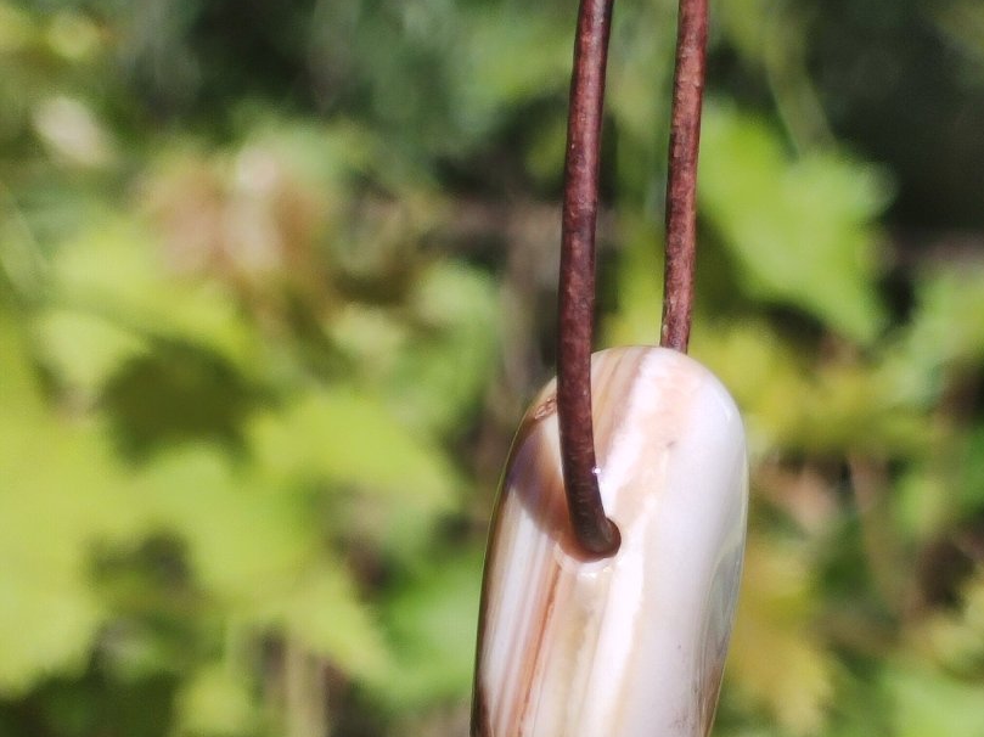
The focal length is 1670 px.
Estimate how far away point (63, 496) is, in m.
0.299
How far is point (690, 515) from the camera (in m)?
0.185
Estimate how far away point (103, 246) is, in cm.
32.2
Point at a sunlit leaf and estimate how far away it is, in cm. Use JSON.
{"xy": [794, 221], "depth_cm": 33.8}
